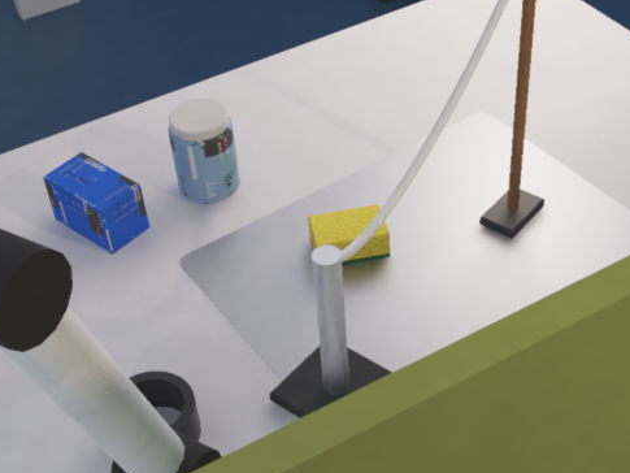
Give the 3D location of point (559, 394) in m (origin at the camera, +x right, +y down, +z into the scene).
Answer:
(0.116, 0.075, 0.513)

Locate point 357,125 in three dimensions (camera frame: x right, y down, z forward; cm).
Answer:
(6.3, -16.4, 159.4)

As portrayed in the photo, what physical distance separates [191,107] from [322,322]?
0.446 metres

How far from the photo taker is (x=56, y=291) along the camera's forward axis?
72.7cm

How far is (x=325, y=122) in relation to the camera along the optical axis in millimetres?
1604

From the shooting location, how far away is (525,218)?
139.7 centimetres

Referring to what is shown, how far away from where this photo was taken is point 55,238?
1449 mm

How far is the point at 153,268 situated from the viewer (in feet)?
4.573

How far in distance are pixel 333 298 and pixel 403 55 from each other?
73.1cm

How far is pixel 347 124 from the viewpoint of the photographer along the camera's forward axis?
159.8cm

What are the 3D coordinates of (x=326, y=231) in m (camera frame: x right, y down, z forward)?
(0.015, -0.006, 1.362)

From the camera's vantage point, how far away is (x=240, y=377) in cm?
124.8

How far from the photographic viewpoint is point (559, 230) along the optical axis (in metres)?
1.397

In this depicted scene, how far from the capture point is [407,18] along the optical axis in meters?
1.806

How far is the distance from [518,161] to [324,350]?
1.255ft
